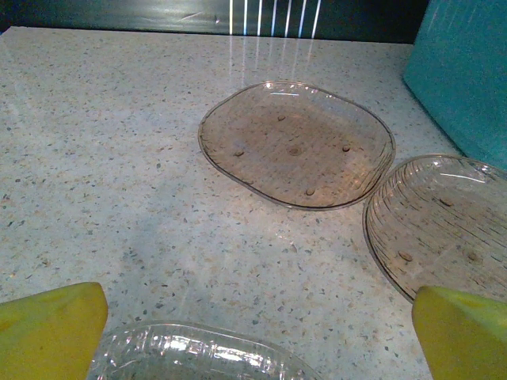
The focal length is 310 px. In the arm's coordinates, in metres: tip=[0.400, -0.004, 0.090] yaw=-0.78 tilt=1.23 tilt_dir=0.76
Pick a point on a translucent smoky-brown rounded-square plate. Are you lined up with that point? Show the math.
Translucent smoky-brown rounded-square plate: pixel (297, 142)
Going straight down, the gripper lands at: (244, 368)
Gap right in the image ~ 0.038 m
Gap up in the image ~ 0.172 m
Image right, in the arm's axes = (cos(yaw), sin(yaw)) = (cos(-0.78), sin(-0.78)) = (0.711, -0.703)
Image up, in the arm's axes = (-sin(yaw), cos(yaw)) = (0.703, 0.711)
Move = gap right * image right + gap up * image up = 0.038 * (0.711, -0.703) + 0.172 * (0.703, 0.711) = (0.148, 0.096) m
New position = tip + move = (0.400, -0.004) + (0.148, 0.096) = (0.548, 0.092) m
Length of the move = sqrt(0.148**2 + 0.096**2) = 0.176 m
Lined up (within 0.02 m)? 0.176 >= 0.02, so no
